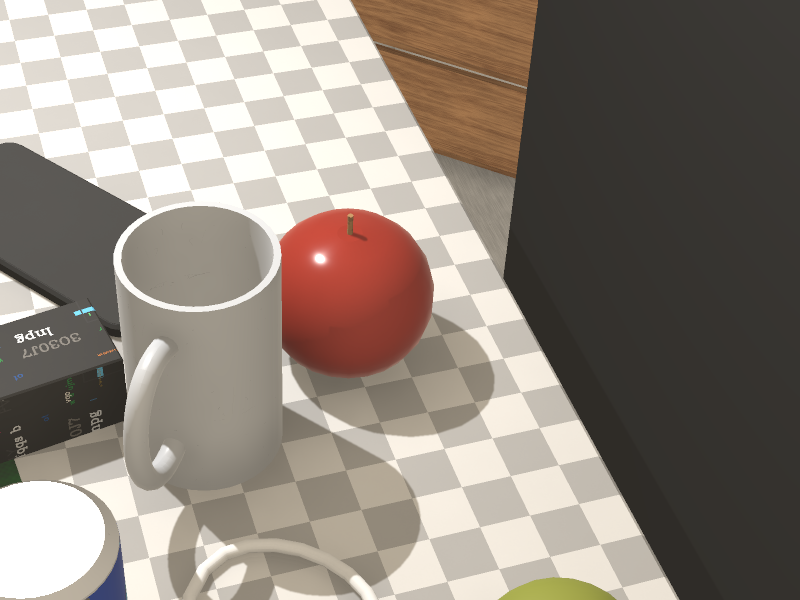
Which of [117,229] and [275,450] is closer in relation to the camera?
[275,450]

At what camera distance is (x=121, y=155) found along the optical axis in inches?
32.53

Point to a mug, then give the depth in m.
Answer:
[201, 346], 0.603 m

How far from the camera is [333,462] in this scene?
26.66 inches

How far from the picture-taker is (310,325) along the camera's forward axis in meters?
0.67

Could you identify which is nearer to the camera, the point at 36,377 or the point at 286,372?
the point at 36,377

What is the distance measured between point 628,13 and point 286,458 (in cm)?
44.9

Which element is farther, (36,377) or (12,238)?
(12,238)

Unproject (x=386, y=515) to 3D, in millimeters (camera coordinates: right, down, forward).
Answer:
(-6, 91, 657)

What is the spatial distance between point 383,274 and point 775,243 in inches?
11.55

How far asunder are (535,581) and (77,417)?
0.725 feet

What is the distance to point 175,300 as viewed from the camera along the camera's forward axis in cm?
66.7

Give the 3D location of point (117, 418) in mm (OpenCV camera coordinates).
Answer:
(-125, 52, 684)

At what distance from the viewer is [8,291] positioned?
0.75m

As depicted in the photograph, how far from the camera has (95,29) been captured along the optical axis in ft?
2.99

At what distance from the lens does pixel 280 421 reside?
2.208 ft

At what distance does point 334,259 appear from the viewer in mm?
669

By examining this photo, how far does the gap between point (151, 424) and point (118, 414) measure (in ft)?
0.15
